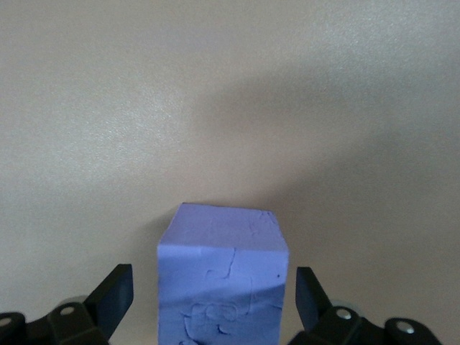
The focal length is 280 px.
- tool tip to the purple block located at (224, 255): 4.2 centimeters.
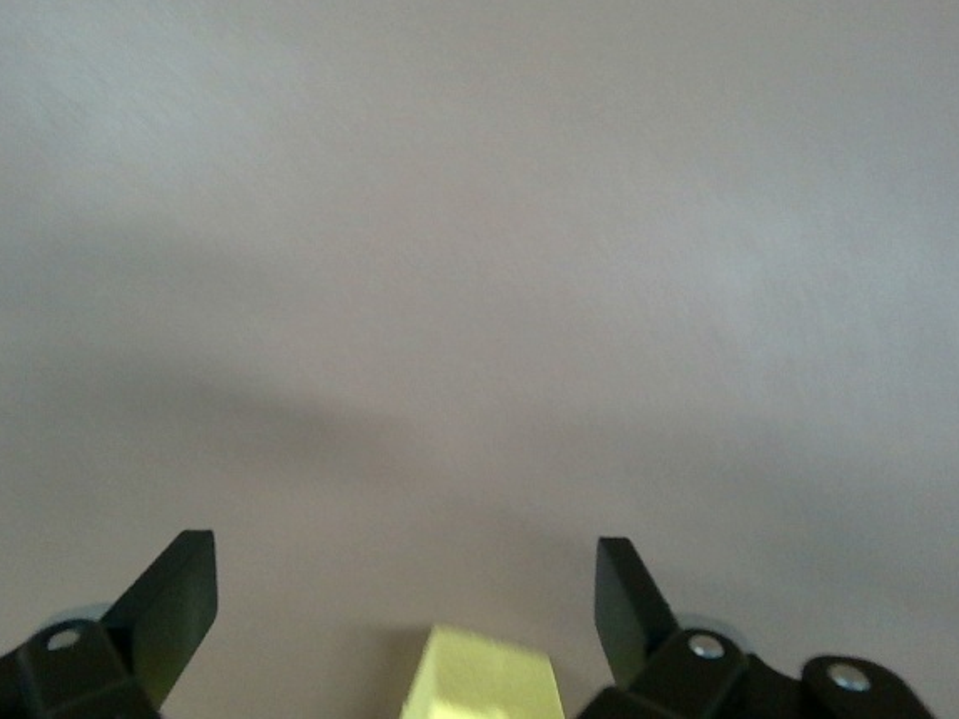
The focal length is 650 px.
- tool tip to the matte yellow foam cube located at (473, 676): 15.6 centimeters.
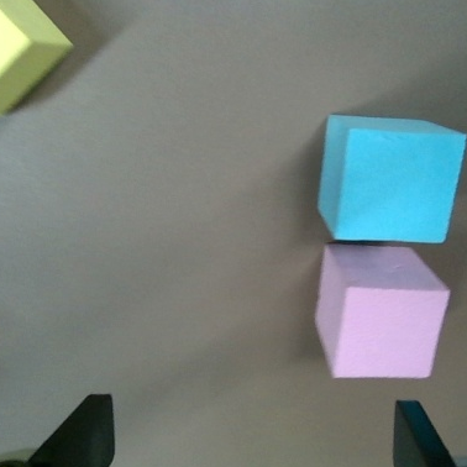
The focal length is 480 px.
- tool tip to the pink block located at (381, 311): 12.4 centimeters.
